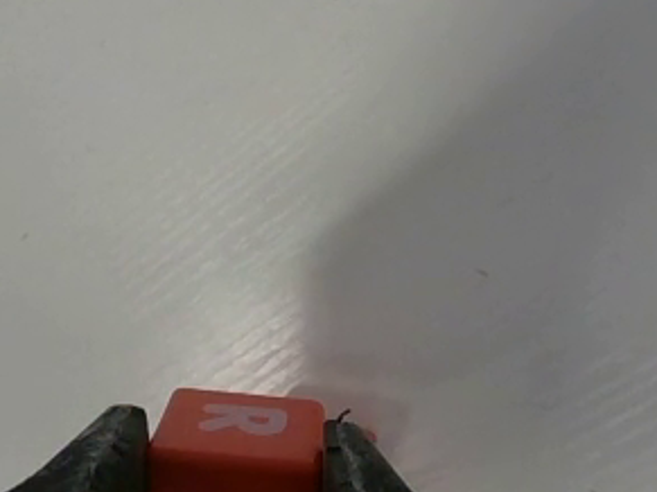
Question: Camera-to-spot at pixel [95, 450] range in meters? Round it. Just the number.
Answer: 0.12

Question: The spot at pixel [382, 260] and the spot at pixel [624, 233]: distance in meters? Round it. Just the number.
Answer: 0.06

Question: Find the depth of the spot at pixel [25, 292]. Give it in meters. Round it. Just the number.
Answer: 0.24

Question: Give the depth of the spot at pixel [353, 319] relative to the camera. Give it in meters. Round it. Just the number.
Answer: 0.23

Question: Compute the depth of the spot at pixel [199, 143] in camera coordinates. Give it in meters. Round it. Just the number.
Answer: 0.23

Question: Tell me the distance between the camera and the spot at pixel [382, 260]. Give it in meters. Round it. Just the number.
Answer: 0.22

